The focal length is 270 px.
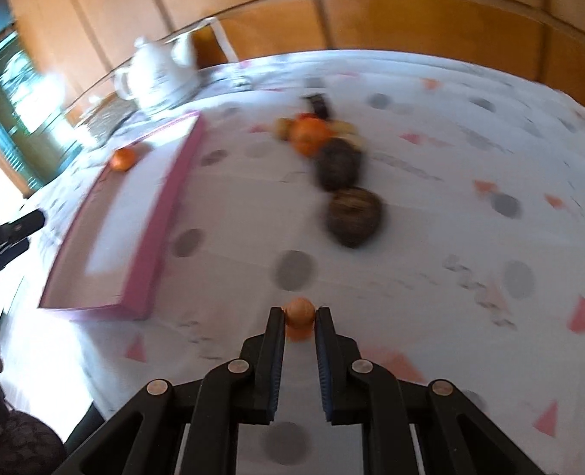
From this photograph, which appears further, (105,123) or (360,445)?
(105,123)

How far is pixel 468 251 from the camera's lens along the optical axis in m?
0.158

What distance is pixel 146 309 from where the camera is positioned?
0.184 m

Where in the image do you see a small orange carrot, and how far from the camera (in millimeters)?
(299,317), 116 millimeters

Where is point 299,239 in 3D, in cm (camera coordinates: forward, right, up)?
(19.8, 0.5, -0.2)

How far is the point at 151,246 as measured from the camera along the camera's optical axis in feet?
0.666

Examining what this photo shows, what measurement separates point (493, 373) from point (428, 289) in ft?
0.235

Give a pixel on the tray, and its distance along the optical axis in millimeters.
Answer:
(171, 203), 245 millimeters

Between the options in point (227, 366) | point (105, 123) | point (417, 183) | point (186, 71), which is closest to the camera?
point (227, 366)

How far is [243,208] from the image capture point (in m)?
0.231

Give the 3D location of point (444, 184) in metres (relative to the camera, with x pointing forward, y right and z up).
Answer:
(0.197, 0.130, 0.046)

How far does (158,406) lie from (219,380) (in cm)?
2.1

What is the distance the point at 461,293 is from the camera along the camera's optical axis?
14.3cm

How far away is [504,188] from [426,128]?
111 mm

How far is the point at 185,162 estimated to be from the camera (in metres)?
0.280

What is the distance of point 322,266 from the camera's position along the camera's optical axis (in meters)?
0.180

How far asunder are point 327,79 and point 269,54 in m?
0.226

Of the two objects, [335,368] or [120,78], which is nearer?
[335,368]

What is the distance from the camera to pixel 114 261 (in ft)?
0.770
